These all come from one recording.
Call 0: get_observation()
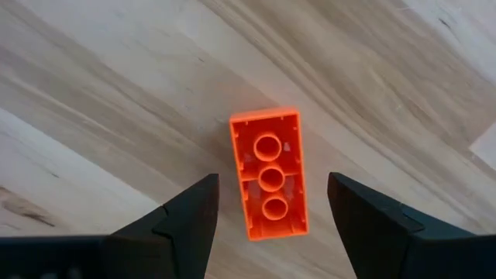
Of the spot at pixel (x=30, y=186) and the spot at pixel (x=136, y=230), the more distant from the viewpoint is the spot at pixel (x=30, y=186).
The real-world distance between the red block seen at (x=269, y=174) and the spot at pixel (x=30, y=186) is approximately 143 mm.
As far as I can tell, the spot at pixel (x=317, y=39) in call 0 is 130 mm from the camera.
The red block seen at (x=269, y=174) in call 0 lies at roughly 125 mm from the camera.
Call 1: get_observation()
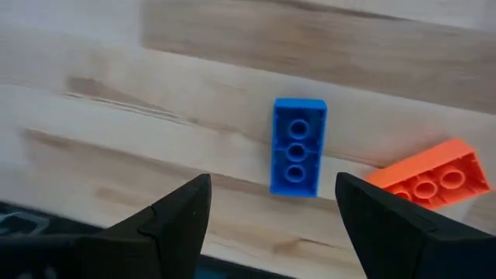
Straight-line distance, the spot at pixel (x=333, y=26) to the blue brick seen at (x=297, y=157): 86 mm.
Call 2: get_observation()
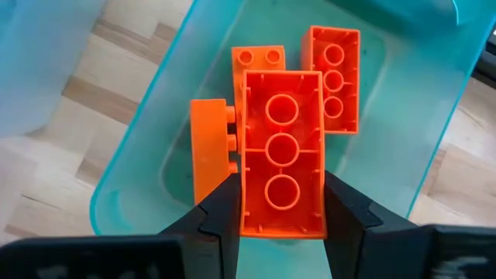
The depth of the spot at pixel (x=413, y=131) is 184 mm.
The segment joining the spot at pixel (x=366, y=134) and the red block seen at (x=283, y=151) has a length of 108 mm.
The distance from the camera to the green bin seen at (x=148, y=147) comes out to 163 mm.
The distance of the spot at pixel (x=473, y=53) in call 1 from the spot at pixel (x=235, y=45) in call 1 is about 147 mm.
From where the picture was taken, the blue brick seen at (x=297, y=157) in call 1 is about 165 mm away.
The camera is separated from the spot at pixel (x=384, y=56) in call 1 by 159 mm.
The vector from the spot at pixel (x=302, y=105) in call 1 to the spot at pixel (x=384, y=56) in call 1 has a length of 62 mm.
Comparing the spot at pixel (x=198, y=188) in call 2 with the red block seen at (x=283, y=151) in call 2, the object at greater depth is the spot at pixel (x=198, y=188) in call 2.
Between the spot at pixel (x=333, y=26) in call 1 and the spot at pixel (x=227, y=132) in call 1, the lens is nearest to the spot at pixel (x=333, y=26) in call 1.
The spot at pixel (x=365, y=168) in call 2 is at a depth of 181 mm.
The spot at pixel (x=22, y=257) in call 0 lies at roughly 37 mm from the camera.
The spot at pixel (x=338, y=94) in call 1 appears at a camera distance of 173 mm.
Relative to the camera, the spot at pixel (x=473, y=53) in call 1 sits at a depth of 151 mm.
